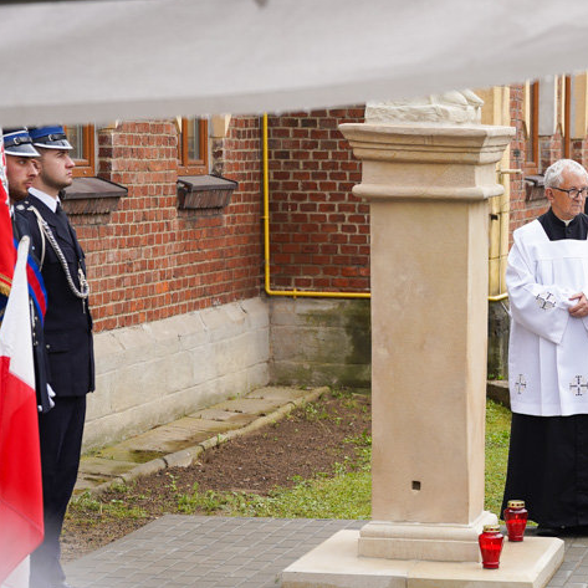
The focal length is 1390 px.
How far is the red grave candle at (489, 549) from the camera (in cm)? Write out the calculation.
Opposite edges: (491, 524), (491, 569)
Actual size ~ 21.9 cm
Size in the image = 569 - 524 = 45 px
Depth = focal length * actual size / size in the image = 1390 * 21.9 / 45 = 676.5 cm
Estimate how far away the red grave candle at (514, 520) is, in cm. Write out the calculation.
Opposite edges: (515, 499), (515, 542)
Actual size ~ 22.1 cm
Size in the image = 542 - 499 = 43 px
Depth = focal length * actual size / size in the image = 1390 * 22.1 / 43 = 714.4 cm
